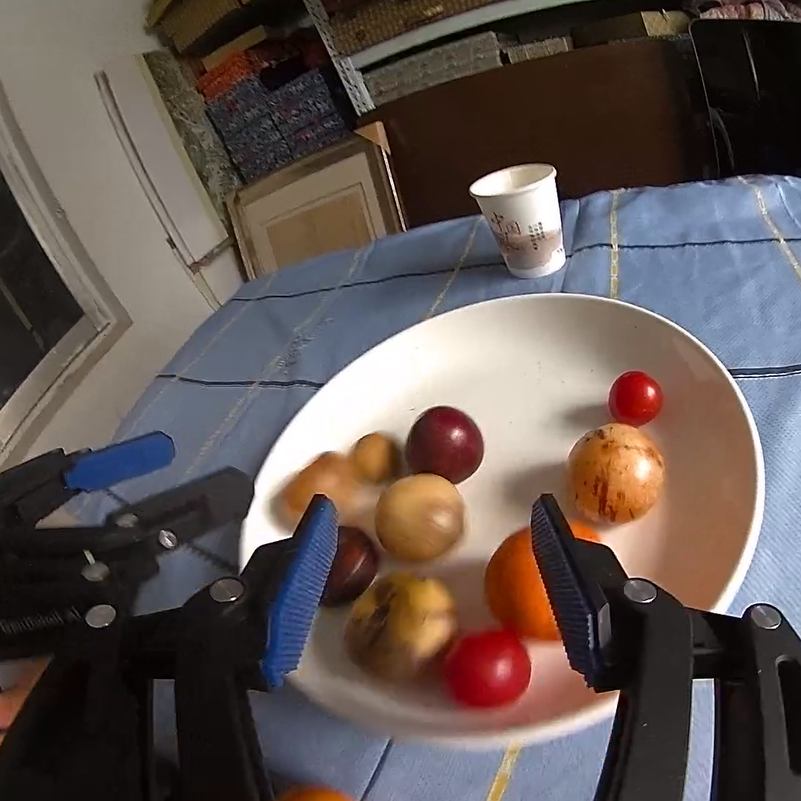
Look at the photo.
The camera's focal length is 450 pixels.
<question>If the robot finishes with the orange-brown fruit at <324, 476> and moves on to the paper cup, is its sideways motion in the image to the left or right?</question>
<answer>right</answer>
<question>For an observer way out past the round tan fruit at <418, 516> and the paper cup, facing the camera, which would be the foreground object, the round tan fruit at <418, 516> or the paper cup?</question>
<answer>the paper cup</answer>
<question>Is it true that the paper cup is anywhere but the left half of the image?</question>
<answer>yes</answer>
<question>A graduated filter darkens the photo progressively toward its top edge. Which of the orange-brown fruit at <324, 476> or the paper cup gets darkened more?</question>
<answer>the paper cup</answer>
<question>A puck slides from the white plate at <544, 361> horizontally toward the left border of the image. Will it go over the image's central vertical line?</question>
<answer>yes</answer>
